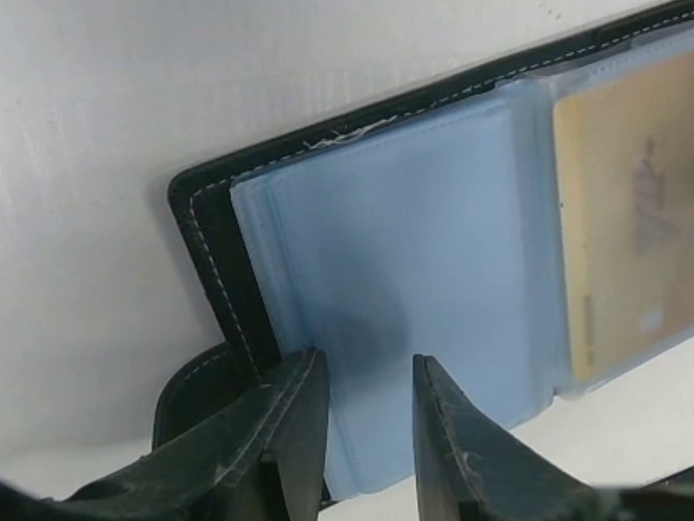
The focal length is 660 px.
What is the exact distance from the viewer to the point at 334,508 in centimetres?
18.8

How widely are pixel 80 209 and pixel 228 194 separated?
28 mm

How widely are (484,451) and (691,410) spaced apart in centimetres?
18.8

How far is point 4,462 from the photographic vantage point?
5.65 inches

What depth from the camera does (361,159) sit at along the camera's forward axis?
13.7 cm

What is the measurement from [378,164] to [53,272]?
6.8 cm

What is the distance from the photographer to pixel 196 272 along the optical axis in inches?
5.54

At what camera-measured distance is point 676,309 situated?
0.622ft

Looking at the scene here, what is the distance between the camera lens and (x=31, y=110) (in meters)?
0.117

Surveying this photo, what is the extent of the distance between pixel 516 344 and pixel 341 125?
7.8cm

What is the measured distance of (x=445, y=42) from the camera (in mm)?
139

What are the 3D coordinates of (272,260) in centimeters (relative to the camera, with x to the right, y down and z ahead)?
(-1.6, 0.0, 14.0)

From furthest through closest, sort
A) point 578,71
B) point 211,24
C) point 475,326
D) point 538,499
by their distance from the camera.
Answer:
point 475,326 → point 578,71 → point 211,24 → point 538,499

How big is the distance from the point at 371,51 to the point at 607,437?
16.1 cm

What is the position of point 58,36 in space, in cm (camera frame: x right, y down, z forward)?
(-4.8, -3.7, 11.4)

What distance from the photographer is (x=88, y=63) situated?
11.7cm

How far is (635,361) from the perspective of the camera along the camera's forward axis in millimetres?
193

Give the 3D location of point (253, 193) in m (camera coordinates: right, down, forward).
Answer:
(-0.018, -0.013, 0.132)

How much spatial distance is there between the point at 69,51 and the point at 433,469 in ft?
0.300

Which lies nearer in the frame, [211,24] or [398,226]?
[211,24]

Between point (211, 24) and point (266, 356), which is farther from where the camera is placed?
point (266, 356)

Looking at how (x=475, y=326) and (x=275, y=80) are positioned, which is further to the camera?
(x=475, y=326)

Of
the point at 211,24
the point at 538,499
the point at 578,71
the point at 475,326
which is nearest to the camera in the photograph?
the point at 538,499
